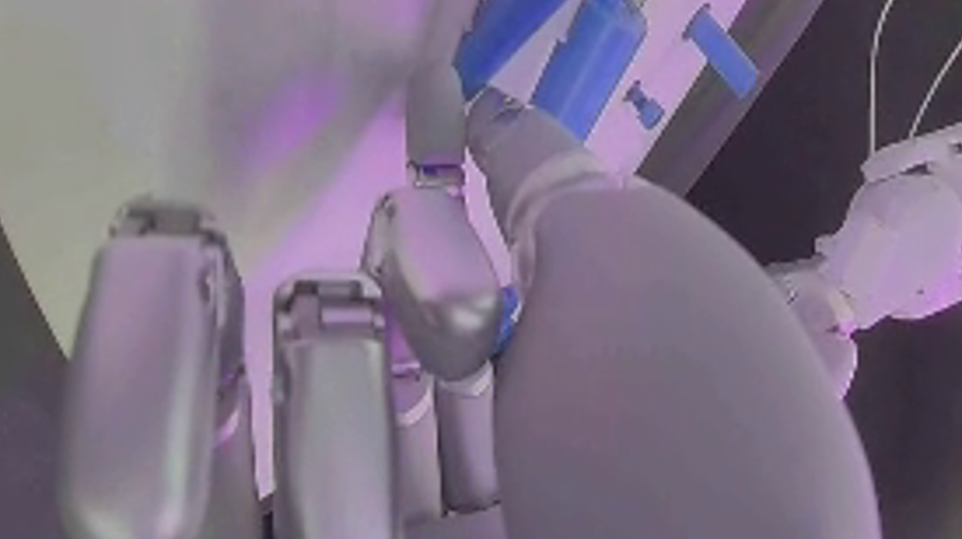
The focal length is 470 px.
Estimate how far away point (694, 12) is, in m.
0.24
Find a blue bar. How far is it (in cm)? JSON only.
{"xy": [725, 57], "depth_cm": 21.8}
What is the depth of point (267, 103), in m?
0.10
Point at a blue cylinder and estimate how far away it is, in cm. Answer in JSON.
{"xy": [610, 29], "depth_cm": 13.3}
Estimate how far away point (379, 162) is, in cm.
14.4
